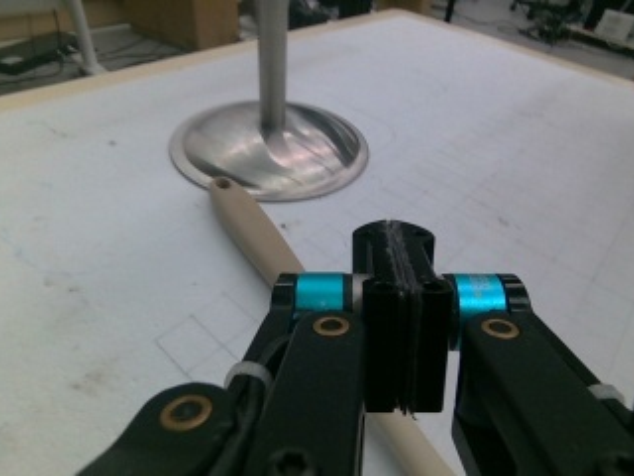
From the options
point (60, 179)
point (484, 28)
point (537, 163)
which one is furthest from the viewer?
point (484, 28)

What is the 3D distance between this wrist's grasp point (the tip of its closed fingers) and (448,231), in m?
0.17

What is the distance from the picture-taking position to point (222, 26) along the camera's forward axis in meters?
2.20

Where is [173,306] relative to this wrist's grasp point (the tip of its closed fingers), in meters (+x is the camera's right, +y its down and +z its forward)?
(-0.088, 0.026, 0.104)

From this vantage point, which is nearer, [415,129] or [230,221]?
[230,221]

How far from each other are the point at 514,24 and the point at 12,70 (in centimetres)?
324.1

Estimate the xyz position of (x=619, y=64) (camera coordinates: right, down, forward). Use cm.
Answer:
(200.7, -115.3, 269.9)

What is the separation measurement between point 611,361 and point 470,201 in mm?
134

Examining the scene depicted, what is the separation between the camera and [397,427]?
173 millimetres

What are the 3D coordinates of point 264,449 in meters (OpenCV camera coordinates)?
(-0.006, 0.023, 0.047)

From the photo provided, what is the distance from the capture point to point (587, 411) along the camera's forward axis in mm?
49

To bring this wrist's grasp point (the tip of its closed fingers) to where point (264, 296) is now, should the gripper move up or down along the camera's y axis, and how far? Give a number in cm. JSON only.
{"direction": "down", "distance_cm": 2.3}

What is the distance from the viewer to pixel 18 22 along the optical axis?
2.07 meters

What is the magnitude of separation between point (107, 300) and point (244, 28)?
8.131 feet

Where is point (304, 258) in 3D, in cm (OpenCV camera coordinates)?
(-0.7, 1.2, 24.6)

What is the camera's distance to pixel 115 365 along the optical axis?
19.1 cm

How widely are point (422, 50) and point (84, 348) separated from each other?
1.666 ft

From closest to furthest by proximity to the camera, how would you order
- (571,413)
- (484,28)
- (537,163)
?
1. (571,413)
2. (537,163)
3. (484,28)

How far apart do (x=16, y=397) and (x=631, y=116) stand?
0.56 metres

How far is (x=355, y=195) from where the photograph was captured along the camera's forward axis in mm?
295

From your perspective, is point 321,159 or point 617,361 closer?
point 617,361

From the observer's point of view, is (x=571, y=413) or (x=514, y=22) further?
(x=514, y=22)

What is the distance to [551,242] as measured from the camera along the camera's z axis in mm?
269

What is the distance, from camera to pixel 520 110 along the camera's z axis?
426mm

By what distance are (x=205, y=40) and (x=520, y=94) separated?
80.41 inches

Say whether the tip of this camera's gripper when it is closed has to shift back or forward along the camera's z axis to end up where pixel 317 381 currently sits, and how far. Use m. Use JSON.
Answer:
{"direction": "back", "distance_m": 0.056}

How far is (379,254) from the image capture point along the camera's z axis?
8.3cm
